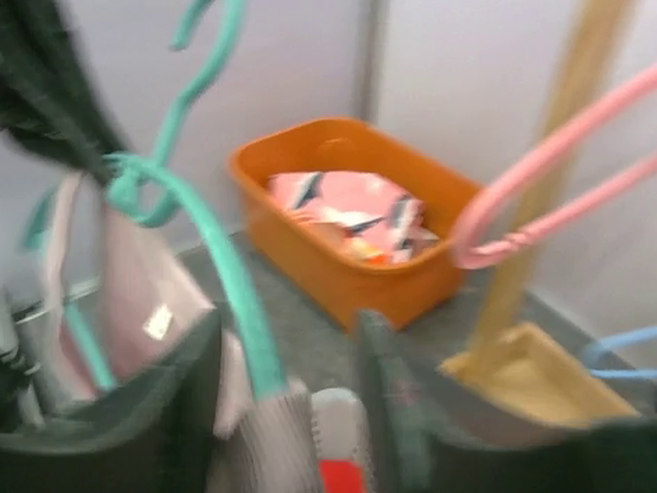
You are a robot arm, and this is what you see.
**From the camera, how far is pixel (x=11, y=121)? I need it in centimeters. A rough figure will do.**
29 cm

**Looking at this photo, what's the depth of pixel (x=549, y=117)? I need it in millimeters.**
481 mm

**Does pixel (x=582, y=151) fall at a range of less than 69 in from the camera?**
Yes

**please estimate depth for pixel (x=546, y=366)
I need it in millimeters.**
758 mm

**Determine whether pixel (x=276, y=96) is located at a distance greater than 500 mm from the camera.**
Yes

